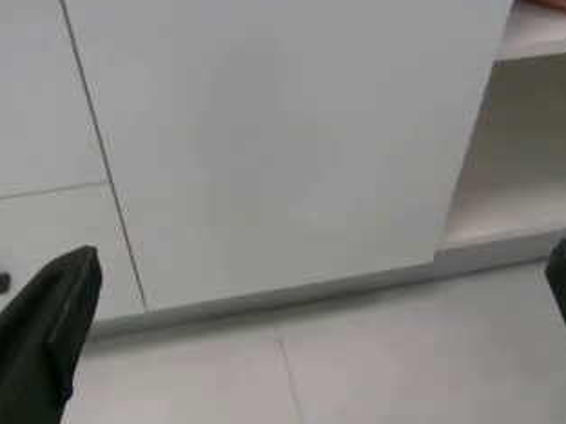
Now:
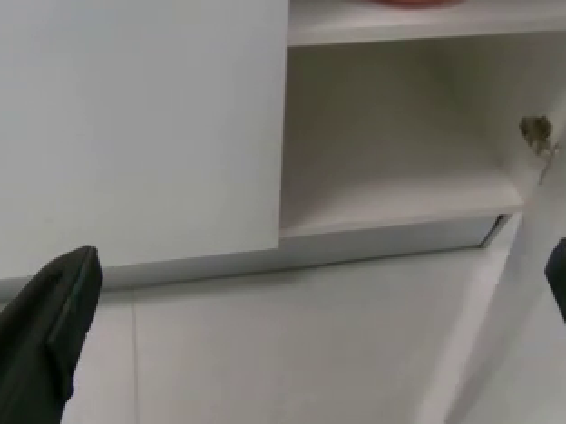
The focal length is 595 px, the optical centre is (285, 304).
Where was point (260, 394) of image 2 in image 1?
[426, 411]
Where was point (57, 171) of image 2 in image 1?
[247, 197]
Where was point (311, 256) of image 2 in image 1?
[446, 267]
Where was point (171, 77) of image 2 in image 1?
[381, 97]
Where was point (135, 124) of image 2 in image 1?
[334, 146]
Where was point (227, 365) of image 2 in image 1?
[387, 383]
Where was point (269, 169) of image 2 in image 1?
[446, 185]
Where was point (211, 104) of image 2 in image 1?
[411, 123]
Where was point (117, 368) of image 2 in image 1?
[277, 393]
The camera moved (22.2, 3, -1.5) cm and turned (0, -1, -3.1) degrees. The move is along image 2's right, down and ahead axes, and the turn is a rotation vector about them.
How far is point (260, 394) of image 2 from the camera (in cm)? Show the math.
Match in image 1: (426, 411)
Lens distortion: small
Without the rotation = (426, 411) rotated by (0, 1, 3.1) degrees = (431, 419)
Disparity in x = 431 - 260 = 171 px
Pixels from centre = 431 - 285 = 146 px
Depth = (focal length * move right - pixels from centre * move ahead) / disparity = (595 * 22.2 - 146 * (-1.5)) / 171 = (13209 - (-219)) / 171 = 13428 / 171 = 78.5 cm
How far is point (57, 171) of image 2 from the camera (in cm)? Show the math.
Match in image 1: (247, 197)
Lens distortion: small
Without the rotation = (247, 197) rotated by (0, 1, 3.1) degrees = (263, 195)
Disparity in x = 263 - 57 = 206 px
Pixels from centre = 263 - 285 = -22 px
Depth = (focal length * move right - pixels from centre * move ahead) / disparity = (595 * 22.2 - (-22) * (-1.5)) / 206 = (13209 - 33) / 206 = 13176 / 206 = 64.0 cm
